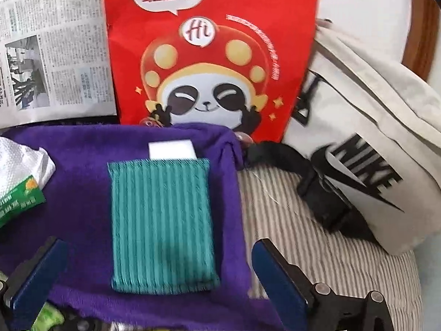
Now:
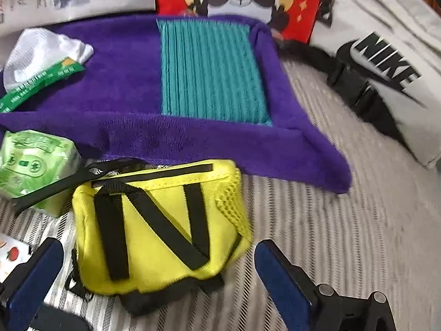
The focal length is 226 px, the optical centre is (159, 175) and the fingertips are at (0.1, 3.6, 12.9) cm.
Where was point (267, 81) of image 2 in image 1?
[222, 223]
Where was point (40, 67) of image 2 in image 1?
[6, 184]
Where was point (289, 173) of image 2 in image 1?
[226, 330]
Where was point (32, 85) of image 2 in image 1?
[0, 213]
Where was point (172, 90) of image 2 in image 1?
[122, 255]
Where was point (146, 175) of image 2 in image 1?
out of view
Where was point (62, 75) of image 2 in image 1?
[24, 208]
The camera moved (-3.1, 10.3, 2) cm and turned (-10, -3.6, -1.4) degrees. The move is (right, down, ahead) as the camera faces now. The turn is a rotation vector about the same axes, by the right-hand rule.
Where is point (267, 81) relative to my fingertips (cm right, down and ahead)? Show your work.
In image 1: (222, 223)
Lens distortion: too large to triangulate
Depth by eye ≈ 18.6 cm
Right of the camera ≈ 10.3 cm
Down from the camera ≈ -9.0 cm
From the fingertips = (right, down, depth) - fingertips = (10.3, -9.0, 18.6) - (0.1, 3.6, 12.9) = (10.2, -12.6, 5.7) cm
Is that point where the fingertips would close? no
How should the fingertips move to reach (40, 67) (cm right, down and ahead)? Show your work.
In image 1: (6, 184)
Lens distortion: too large to triangulate
Depth by eye ≈ 23.4 cm
Right of the camera ≈ -15.1 cm
Down from the camera ≈ -13.7 cm
From the fingertips = (right, down, depth) - fingertips = (-15.1, -13.7, 23.4) - (0.1, 3.6, 12.9) = (-15.2, -17.3, 10.5) cm
Is that point where the fingertips would close? no
